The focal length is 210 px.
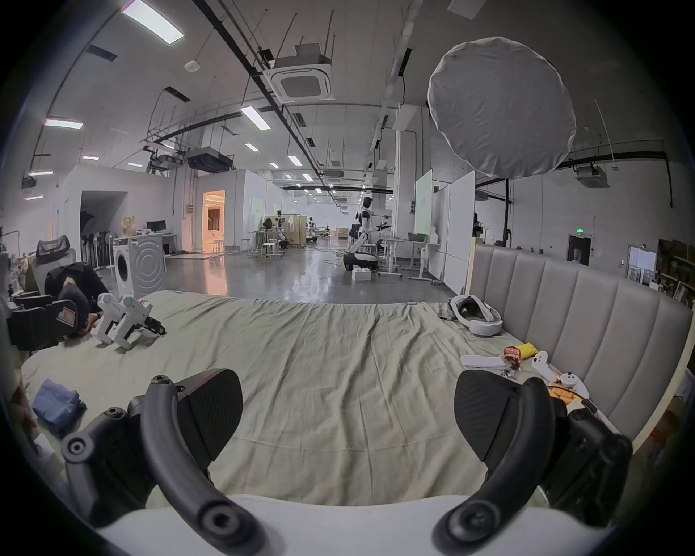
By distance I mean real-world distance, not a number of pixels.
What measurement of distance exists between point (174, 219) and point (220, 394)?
26.132ft

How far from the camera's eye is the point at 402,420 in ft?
1.178

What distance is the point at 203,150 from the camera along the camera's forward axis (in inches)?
170.73

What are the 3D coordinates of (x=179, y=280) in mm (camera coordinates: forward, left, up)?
(3078, 3202, -30)

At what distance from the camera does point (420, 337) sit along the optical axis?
701mm

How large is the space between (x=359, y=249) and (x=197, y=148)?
5.919 metres

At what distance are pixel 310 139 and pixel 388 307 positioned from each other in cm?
731.8

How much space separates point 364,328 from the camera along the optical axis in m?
0.778

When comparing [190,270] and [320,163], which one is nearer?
[190,270]

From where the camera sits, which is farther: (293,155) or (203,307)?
(293,155)

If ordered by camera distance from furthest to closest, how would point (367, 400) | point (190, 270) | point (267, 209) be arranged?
point (267, 209), point (190, 270), point (367, 400)

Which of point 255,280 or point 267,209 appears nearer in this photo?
point 255,280

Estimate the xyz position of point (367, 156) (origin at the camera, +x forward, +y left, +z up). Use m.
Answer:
(6.508, -0.701, 4.370)

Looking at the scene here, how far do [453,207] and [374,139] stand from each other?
14.685ft

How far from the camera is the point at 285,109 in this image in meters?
3.789

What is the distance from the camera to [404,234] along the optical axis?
5436 millimetres

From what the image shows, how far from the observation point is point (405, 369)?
532 mm

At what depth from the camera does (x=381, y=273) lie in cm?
389.5

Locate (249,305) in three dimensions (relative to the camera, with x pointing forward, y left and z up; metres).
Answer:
(0.930, 0.478, -0.130)

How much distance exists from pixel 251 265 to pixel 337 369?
463.4 cm

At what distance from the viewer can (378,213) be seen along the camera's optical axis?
21.931 feet

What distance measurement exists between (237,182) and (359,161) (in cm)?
439.7

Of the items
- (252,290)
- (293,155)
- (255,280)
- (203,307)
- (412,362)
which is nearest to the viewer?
(412,362)
